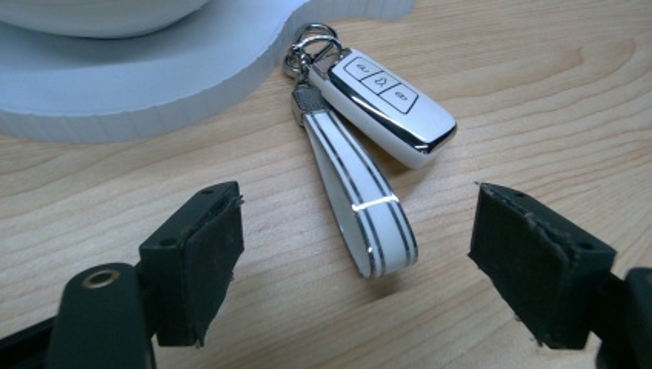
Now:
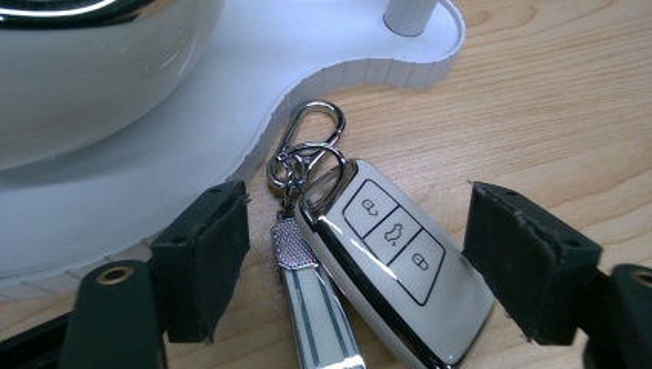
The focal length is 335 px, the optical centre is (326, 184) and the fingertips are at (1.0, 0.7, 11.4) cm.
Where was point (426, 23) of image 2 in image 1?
out of view
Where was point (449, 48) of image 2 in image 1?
out of view
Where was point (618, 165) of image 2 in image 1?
[545, 66]
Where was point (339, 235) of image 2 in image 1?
[342, 78]
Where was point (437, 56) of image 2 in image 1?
out of view
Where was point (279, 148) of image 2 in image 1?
[289, 47]
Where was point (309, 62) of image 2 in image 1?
out of view
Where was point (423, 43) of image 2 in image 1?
out of view
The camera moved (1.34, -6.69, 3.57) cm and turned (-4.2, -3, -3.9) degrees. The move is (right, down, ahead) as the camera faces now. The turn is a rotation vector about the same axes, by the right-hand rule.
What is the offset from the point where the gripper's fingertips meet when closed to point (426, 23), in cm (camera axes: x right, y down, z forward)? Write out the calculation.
Match in image 1: out of view, so can't triangulate
Depth by eye ≈ 15.4 cm
Right of the camera = (x - centre x) × depth / focal length = (426 - 326) × 15.4 / 335 = 4.6 cm
Down from the camera = (y - centre y) × depth / focal length = (23 - 184) × 15.4 / 335 = -7.4 cm
Offset = (right, down, depth) - fingertips = (4.6, -7.4, 15.4) - (1.0, 0.7, 11.4) = (3.6, -8.1, 4.0) cm
Between the fingers? no
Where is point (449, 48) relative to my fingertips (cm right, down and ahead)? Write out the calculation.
Match in image 1: out of view, so can't triangulate
Depth by eye ≈ 15.4 cm
Right of the camera = (x - centre x) × depth / focal length = (449 - 326) × 15.4 / 335 = 5.7 cm
Down from the camera = (y - centre y) × depth / focal length = (48 - 184) × 15.4 / 335 = -6.3 cm
Offset = (right, down, depth) - fingertips = (5.7, -6.3, 15.4) - (1.0, 0.7, 11.4) = (4.7, -7.0, 4.0) cm
Between the fingers? no
